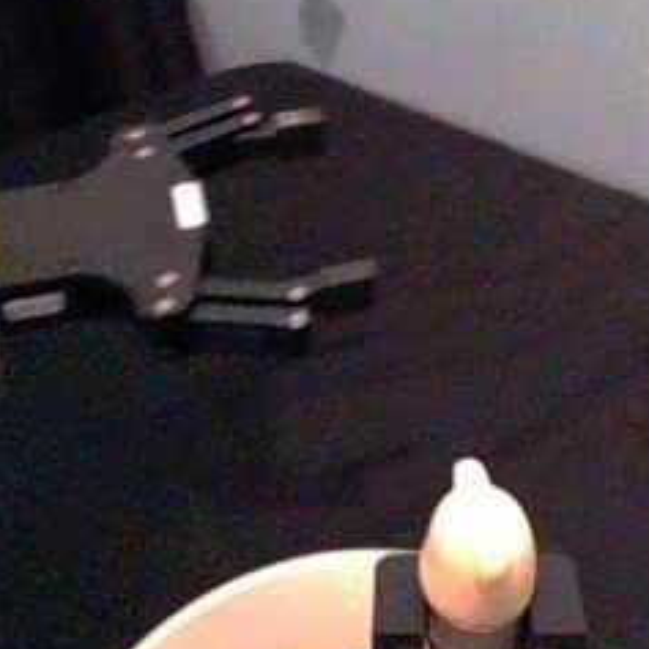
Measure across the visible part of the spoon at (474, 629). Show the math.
True size ~ 1.2 cm
Edge pixels: (428, 629), (518, 629)
Size in the image = 518 - 428 = 90 px
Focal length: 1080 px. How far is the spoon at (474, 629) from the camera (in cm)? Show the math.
Depth = focal length * true size / size in the image = 1080 * 1.2 / 90 = 14.4 cm
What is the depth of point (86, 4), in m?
0.949
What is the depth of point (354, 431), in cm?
46.3
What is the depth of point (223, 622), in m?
0.294
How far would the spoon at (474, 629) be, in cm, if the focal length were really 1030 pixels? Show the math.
Depth = focal length * true size / size in the image = 1030 * 1.2 / 90 = 13.7 cm
